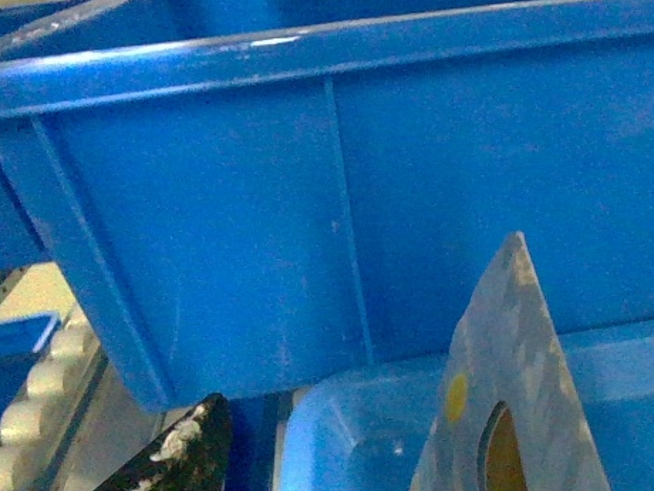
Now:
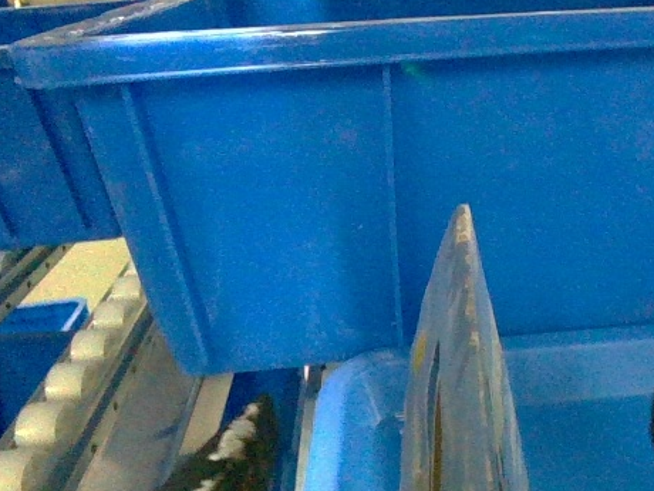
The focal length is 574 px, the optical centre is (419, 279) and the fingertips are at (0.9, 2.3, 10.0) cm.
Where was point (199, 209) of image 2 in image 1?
[140, 240]
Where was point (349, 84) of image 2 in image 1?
[289, 98]
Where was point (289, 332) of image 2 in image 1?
[253, 359]
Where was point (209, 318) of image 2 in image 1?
[165, 354]
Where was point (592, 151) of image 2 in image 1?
[563, 143]
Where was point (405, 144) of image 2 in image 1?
[360, 155]
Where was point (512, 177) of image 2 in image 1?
[479, 177]
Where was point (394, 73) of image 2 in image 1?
[339, 81]
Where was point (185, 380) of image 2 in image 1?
[147, 417]
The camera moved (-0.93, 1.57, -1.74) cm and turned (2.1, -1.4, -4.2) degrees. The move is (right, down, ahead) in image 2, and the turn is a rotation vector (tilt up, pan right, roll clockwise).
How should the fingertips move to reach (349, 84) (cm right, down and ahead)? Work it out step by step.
Match in image 1: (289, 98)
Lens distortion: small
With the camera's turn undone = (289, 98) rotated by (-2.1, 1.4, 4.2) degrees = (318, 113)
Disparity in x = 318 - 349 = -31 px
Pixels from centre = 318 - 419 = -101 px
Depth = (focal length * move right - pixels from centre * move ahead) / disparity = (574 * (-0.93) - (-101) * (-1.74)) / (-31) = (-533.82 - 175.74) / (-31) = -709.56 / (-31) = 22.9 cm
Right of the camera = (x - centre x) * depth / focal length = (349 - 419) * 22.9 / 574 = -2.8 cm
Down from the camera = (y - centre y) * depth / focal length = (84 - 279) * 22.9 / 574 = -7.8 cm
Offset = (right, down, depth) - fingertips = (-2.8, -7.8, 22.9) - (0.9, 2.3, 10.0) = (-3.7, -10.1, 12.9) cm
Between the fingers? no
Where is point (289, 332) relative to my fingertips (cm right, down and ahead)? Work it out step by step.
Match in image 1: (253, 359)
Lens distortion: small
With the camera's turn undone = (253, 359) rotated by (-2.1, 1.4, 4.2) degrees = (261, 368)
Disparity in y = 368 - 332 = 36 px
Pixels from centre = 368 - 279 = 89 px
Depth = (focal length * move down - pixels from centre * move ahead) / disparity = (574 * 1.57 - 89 * (-1.74)) / 36 = (901.18 - (-154.86)) / 36 = 1056.04 / 36 = 29.3 cm
Right of the camera = (x - centre x) * depth / focal length = (289 - 419) * 29.3 / 574 = -6.6 cm
Down from the camera = (y - centre y) * depth / focal length = (332 - 279) * 29.3 / 574 = 2.7 cm
Offset = (right, down, depth) - fingertips = (-6.6, 2.7, 29.3) - (0.9, 2.3, 10.0) = (-7.5, 0.4, 19.3) cm
Between the fingers? no
